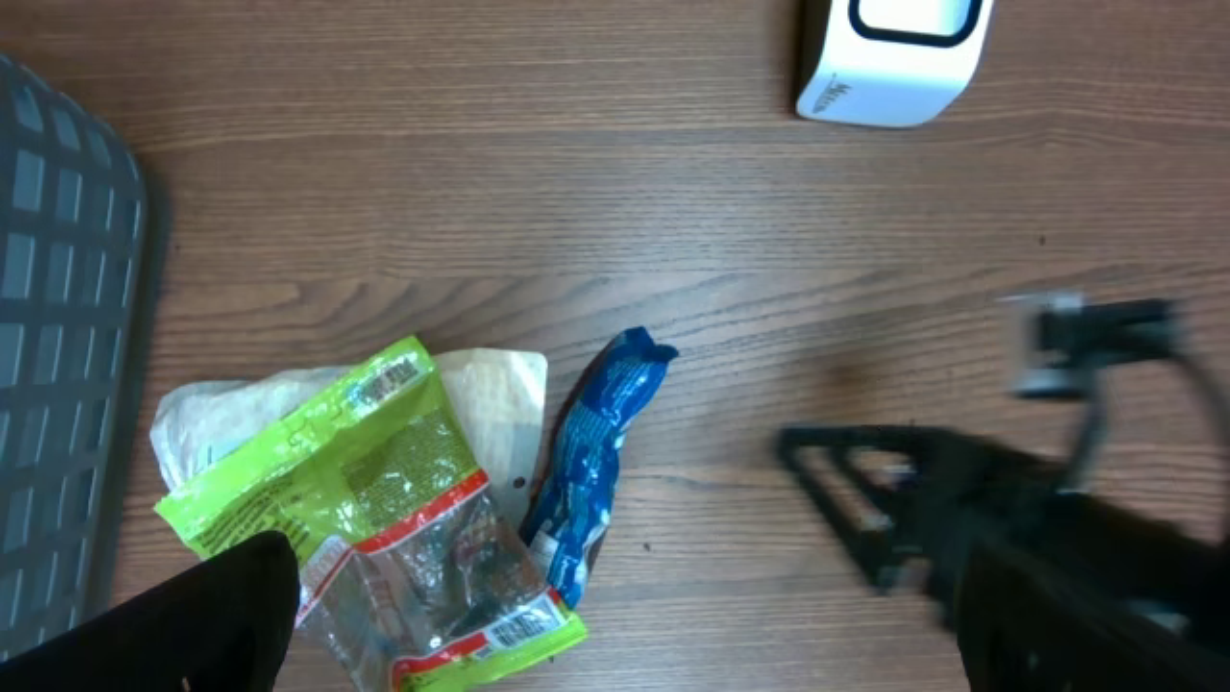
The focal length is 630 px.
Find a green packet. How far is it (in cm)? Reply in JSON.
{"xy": [433, 608], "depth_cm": 31.6}
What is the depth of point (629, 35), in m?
0.39
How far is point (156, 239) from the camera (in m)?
0.37
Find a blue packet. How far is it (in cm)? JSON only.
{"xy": [625, 373], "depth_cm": 34.3}
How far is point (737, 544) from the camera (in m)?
0.39
